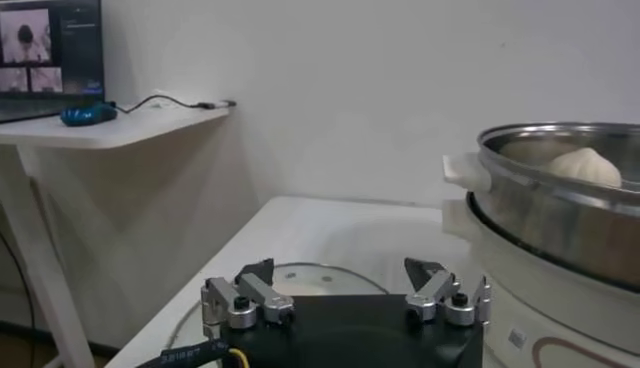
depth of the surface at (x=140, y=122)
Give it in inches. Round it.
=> Approx. 22 inches
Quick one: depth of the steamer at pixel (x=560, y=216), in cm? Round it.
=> Approx. 25 centimeters
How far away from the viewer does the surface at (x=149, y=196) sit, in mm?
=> Approx. 914 millimeters
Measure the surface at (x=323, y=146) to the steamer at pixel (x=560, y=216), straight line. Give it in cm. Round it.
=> Approx. 53 centimeters
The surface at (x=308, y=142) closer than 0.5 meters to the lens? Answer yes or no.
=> No
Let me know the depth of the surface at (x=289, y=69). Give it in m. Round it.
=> Approx. 0.70 meters
